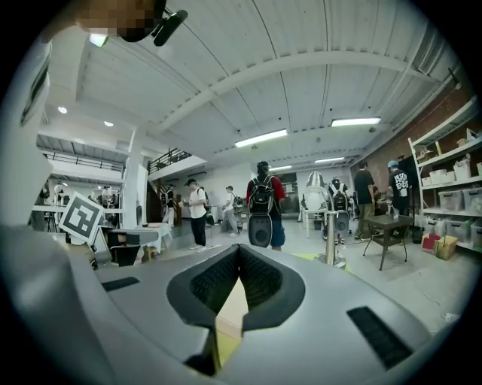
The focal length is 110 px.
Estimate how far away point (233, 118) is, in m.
2.264
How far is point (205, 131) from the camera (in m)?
2.641
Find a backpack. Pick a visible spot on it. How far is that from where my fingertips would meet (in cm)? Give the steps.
Where the fingertips would meet: pixel (233, 243), depth ≈ 10.7 cm
Backpack: pixel (261, 201), depth ≈ 148.2 cm
Ahead = object depth - fingertip depth = 148.2 - 10.7 = 137.5 cm
Right of the fingertips ≈ 28.4 cm
Down from the fingertips ≈ 9.6 cm
Straight-line distance = √(ahead² + right² + down²) = √(137.5² + 28.4² + 9.6²) = 140.7 cm
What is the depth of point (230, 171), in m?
5.069
